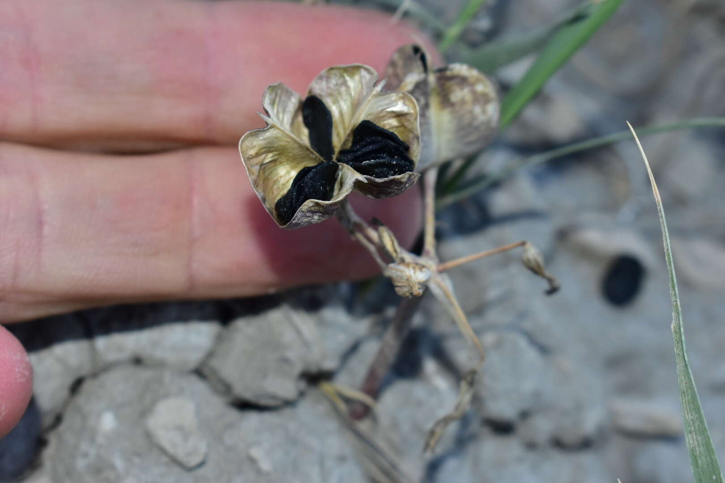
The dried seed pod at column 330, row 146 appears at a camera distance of 9.9 cm.
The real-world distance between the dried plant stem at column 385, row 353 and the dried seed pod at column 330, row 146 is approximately 3.1 cm.
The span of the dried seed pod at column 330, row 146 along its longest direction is 1.8 cm.
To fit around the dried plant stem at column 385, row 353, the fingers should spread 0.2 cm.
